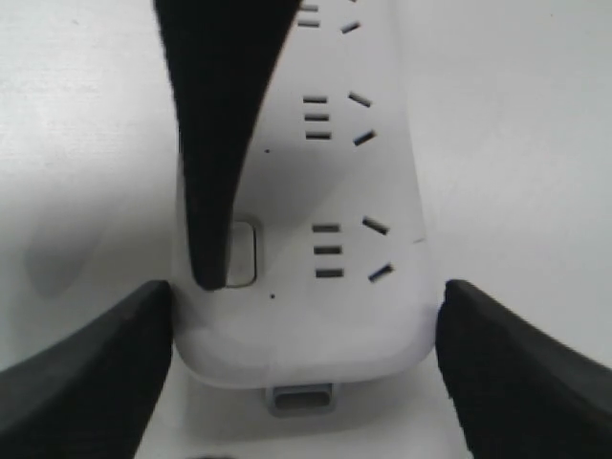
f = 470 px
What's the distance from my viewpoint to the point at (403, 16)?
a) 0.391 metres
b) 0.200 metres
b) 0.200 metres
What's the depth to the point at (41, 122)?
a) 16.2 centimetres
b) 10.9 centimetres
a) 16.2 centimetres
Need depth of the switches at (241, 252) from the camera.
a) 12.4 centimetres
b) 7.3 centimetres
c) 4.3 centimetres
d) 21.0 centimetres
a) 12.4 centimetres
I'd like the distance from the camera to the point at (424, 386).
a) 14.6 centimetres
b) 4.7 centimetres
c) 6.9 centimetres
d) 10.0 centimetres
a) 14.6 centimetres
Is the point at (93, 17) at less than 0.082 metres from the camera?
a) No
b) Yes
a) No
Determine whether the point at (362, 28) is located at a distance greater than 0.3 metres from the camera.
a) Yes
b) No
b) No
